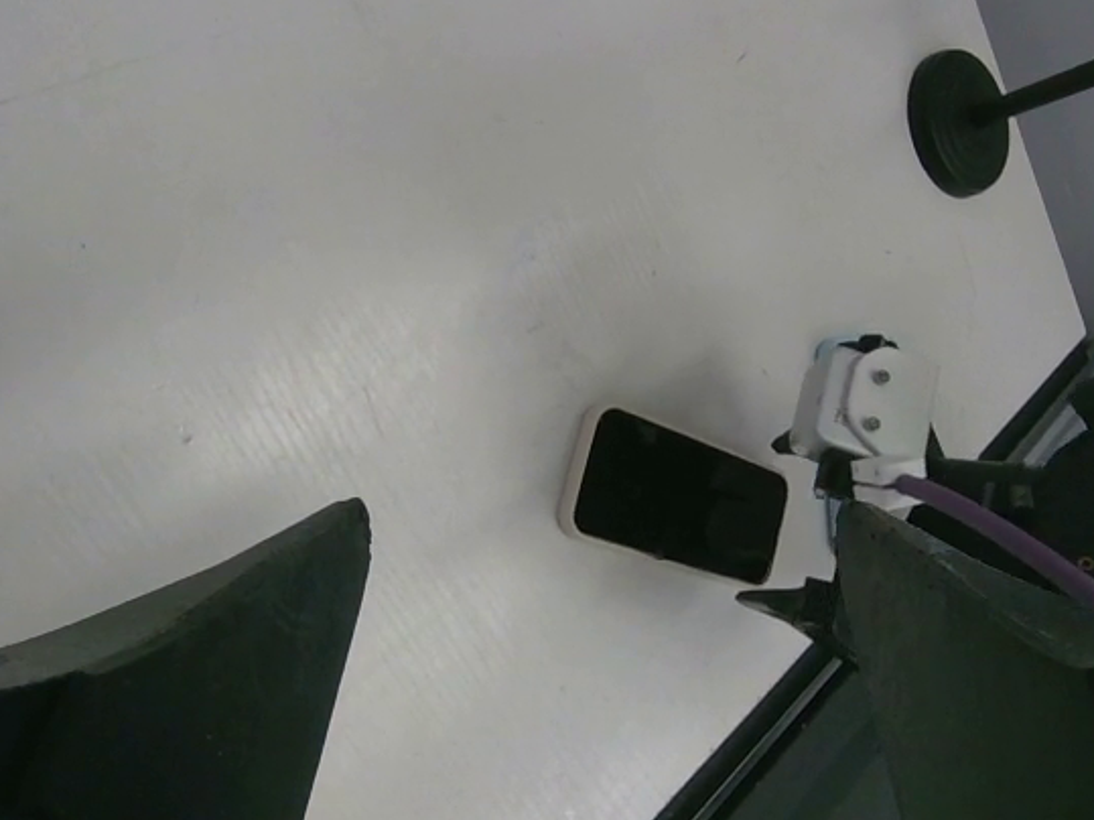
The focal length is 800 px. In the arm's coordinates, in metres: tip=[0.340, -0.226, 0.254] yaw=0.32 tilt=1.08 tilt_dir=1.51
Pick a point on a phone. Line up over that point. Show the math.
Phone: pixel (652, 490)
Going straight down, the gripper lands at: (295, 501)
Error right in the image ≈ 0.185 m
Error up in the image ≈ 0.004 m
Image right, in the arm's axes = (cos(yaw), sin(yaw)) = (cos(0.32), sin(0.32)) = (0.949, 0.315)
Image up, in the arm's axes = (-sin(yaw), cos(yaw)) = (-0.315, 0.949)
Move = error right * image right + error up * image up = 0.185 * (0.949, 0.315) + 0.004 * (-0.315, 0.949) = (0.174, 0.062) m
Target = tip + move = (0.340, -0.226) + (0.174, 0.062) = (0.514, -0.164) m
Distance to move = sqrt(0.174^2 + 0.062^2) = 0.185 m
Lined up before the move (within 0.02 m)? 0.185 >= 0.02, so no
